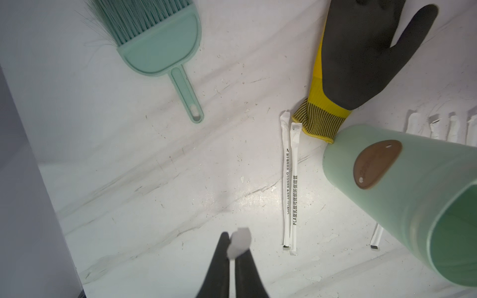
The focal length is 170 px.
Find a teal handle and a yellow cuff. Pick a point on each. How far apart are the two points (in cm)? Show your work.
Teal handle: at (178, 76), depth: about 23.9 cm
Yellow cuff: at (322, 116), depth: about 24.5 cm
Offset in the image plane: about 21.5 cm
Depth offset = 24.5 - 23.9 = 0.6 cm
Straight-line distance = sqrt(offset in the image plane^2 + depth offset^2) = sqrt(21.5^2 + 0.6^2) = 21.5 cm
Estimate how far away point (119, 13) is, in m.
0.217
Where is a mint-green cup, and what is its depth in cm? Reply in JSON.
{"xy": [421, 201], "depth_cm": 13.1}
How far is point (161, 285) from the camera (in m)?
0.341
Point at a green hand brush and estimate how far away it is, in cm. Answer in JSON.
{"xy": [153, 28], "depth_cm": 22.1}
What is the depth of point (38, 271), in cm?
31.7
